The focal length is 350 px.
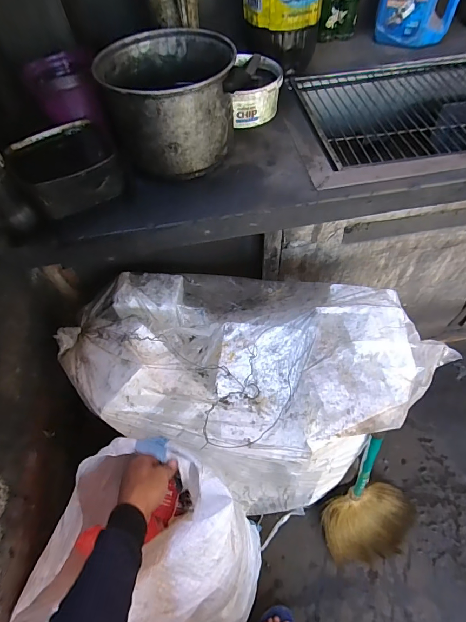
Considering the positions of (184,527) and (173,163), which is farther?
(173,163)

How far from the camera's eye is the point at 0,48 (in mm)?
767

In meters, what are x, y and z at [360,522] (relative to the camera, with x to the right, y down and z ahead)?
(0.417, 0.690, 1.144)

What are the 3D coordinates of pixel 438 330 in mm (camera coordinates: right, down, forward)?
(815, 76, 1391)

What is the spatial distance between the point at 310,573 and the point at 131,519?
95.4 centimetres

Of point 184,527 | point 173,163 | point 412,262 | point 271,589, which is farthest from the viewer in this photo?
point 271,589

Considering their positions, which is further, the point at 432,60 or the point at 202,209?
the point at 432,60

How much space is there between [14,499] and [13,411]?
0.469 ft

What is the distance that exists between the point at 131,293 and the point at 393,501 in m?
1.111

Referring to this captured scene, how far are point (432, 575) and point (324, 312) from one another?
40.68 inches

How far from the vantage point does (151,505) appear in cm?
50.1

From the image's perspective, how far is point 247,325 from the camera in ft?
2.411

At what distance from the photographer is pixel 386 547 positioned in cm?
113.8

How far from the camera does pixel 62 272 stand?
852 millimetres

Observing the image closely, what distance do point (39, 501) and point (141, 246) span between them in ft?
1.714

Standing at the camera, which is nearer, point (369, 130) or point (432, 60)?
point (369, 130)

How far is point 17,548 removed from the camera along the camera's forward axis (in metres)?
0.569

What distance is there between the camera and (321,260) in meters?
0.916

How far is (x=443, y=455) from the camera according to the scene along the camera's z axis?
1.292 m

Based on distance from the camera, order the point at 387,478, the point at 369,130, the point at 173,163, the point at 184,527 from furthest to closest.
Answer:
the point at 387,478
the point at 369,130
the point at 173,163
the point at 184,527

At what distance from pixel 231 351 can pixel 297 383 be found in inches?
5.80

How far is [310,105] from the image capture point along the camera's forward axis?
914mm

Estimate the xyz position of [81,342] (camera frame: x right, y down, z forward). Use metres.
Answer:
(-0.330, 0.068, 0.765)
